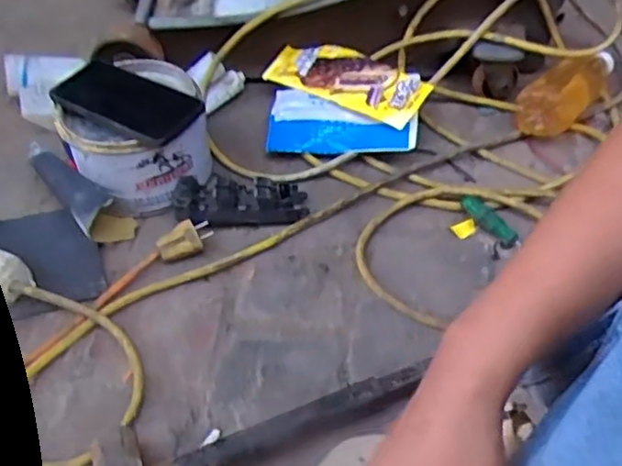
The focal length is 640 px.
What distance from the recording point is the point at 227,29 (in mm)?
814

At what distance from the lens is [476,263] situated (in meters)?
0.646

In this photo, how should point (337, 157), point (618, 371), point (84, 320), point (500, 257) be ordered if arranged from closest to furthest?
point (618, 371), point (84, 320), point (500, 257), point (337, 157)

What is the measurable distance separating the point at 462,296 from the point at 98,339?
1.131ft

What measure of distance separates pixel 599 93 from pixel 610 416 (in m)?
0.587

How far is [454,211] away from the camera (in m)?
0.689

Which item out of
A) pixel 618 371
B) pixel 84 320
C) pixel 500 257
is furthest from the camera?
pixel 500 257

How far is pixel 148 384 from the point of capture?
1.828ft

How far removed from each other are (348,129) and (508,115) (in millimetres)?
213

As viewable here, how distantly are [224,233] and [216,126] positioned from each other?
190mm

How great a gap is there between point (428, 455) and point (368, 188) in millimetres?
414

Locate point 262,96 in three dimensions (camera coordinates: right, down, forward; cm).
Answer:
(-6.3, -17.9, 84.1)

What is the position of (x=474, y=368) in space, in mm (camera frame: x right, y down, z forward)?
(84, 69, 327)

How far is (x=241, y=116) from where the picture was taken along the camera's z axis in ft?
2.659

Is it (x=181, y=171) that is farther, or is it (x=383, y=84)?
(x=383, y=84)

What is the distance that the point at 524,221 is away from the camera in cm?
67.7

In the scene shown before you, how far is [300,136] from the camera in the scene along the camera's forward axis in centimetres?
74.9

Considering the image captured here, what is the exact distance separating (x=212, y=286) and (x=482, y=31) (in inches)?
17.06

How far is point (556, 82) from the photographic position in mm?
737

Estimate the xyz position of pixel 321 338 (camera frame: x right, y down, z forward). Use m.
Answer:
(0.010, 0.096, 0.584)

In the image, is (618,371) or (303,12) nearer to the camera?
(618,371)

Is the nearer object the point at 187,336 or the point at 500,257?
the point at 187,336

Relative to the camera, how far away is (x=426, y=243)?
66.3 centimetres
